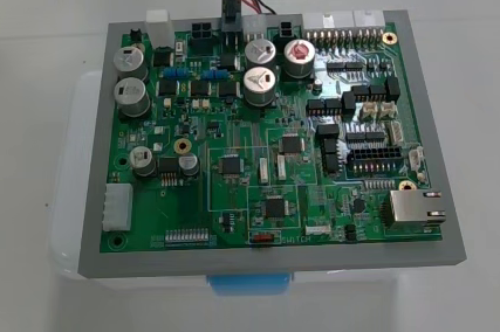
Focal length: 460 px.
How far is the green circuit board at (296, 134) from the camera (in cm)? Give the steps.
Physical size ≈ 16.8 cm
Edge pixels: (112, 142), (417, 130)
Size in pixels = sqrt((417 - 112)^2 + (142 - 130)^2) = 305 px
Distance = focal length * physical size / size in pixels = 460 * 16.8 / 305 = 25.3 cm
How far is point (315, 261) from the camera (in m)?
0.225
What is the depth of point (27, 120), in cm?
42.8
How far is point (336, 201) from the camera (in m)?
0.237
